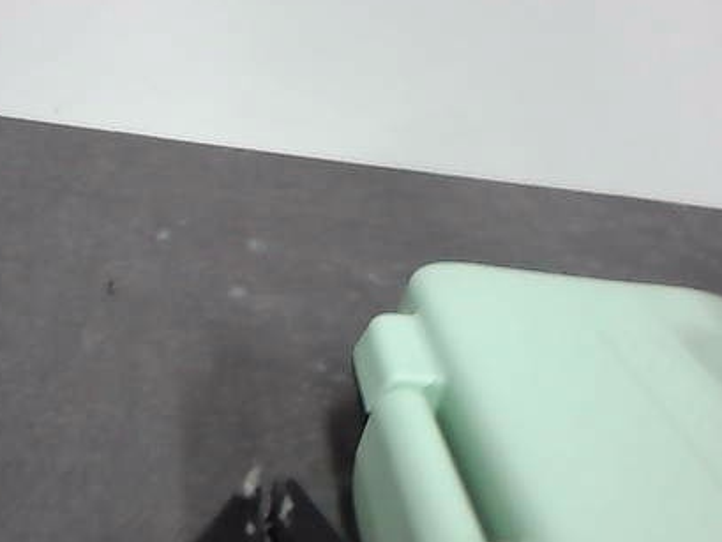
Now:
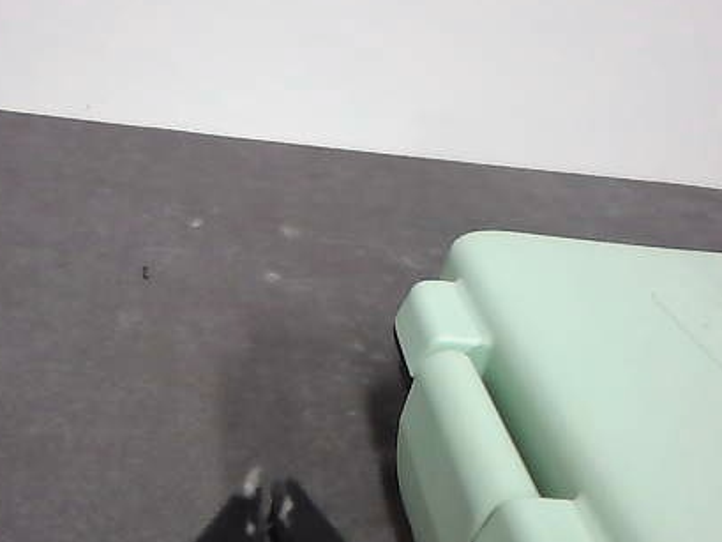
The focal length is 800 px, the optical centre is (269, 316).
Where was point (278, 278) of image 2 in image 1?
[243, 294]
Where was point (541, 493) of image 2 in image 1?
[487, 538]
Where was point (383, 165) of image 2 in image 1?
[352, 175]
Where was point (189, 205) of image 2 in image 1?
[157, 216]
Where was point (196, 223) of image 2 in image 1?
[163, 235]
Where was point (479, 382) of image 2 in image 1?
[432, 421]
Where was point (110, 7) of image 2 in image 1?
[80, 12]
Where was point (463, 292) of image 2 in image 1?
[420, 326]
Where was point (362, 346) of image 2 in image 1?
[324, 367]
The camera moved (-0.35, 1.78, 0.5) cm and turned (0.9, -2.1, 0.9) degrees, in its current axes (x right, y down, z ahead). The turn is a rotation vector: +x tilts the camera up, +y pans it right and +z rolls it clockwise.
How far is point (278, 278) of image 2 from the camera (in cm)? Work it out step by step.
Match in image 1: (243, 294)
Lens distortion: small
Without the rotation = (243, 294) rotated by (-0.9, 2.1, -0.9) degrees = (272, 307)
Shift in y = 307 - 278 = 29 px
Pixels from centre = 307 - 316 = -9 px
Depth = (focal length · move down - pixels from centre · move ahead) / shift = (800 · 1.78 - (-9) · 0.5) / 29 = (1424 - (-4.5)) / 29 = 1428.5 / 29 = 49.3 cm
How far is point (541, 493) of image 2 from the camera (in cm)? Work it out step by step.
Match in image 1: (487, 538)
Lens distortion: small
Without the rotation = (487, 538) rotated by (-0.9, 2.1, -0.9) degrees = (524, 550)
Shift in y = 550 - 493 = 57 px
Pixels from centre = 550 - 316 = 234 px
Depth = (focal length · move down - pixels from centre · move ahead) / shift = (800 · 1.78 - 234 · 0.5) / 57 = (1424 - 117) / 57 = 1307 / 57 = 22.9 cm
